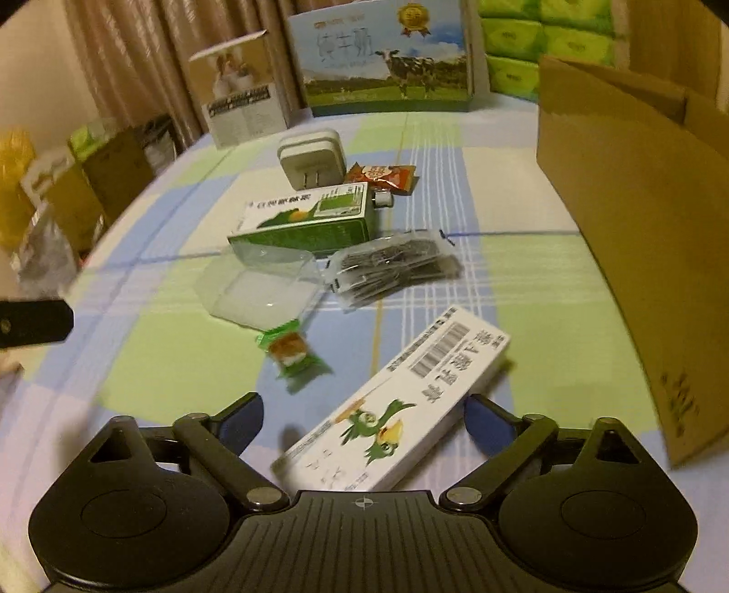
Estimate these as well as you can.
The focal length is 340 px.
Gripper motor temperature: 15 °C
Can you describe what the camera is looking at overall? A table with a striped cloth in blue, green and cream holds a scatter of small boxes, packets and plastic items. Black gripper fingers reach in from the bottom, on either side of a long white box with a cartoon bird on it. A large cardboard box stands on the right, and a picture of a cow in a field is at the back.
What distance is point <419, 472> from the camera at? approx. 0.148 m
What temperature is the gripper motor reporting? The gripper motor is reporting 15 °C.
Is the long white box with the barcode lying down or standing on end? It is lying down on the table.
